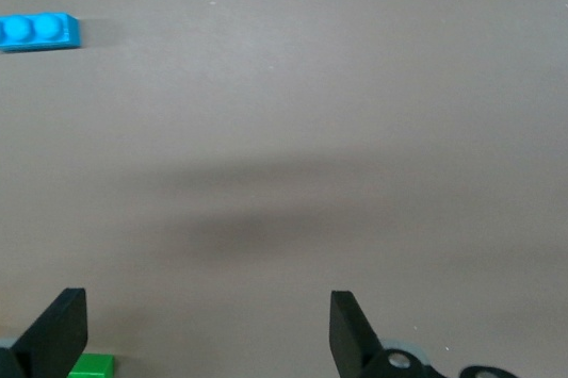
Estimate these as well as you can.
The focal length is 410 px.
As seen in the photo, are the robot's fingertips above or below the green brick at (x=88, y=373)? Above
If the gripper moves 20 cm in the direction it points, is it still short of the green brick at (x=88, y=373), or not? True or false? True
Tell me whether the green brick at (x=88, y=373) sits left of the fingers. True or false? True
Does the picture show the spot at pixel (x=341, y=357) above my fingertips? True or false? False
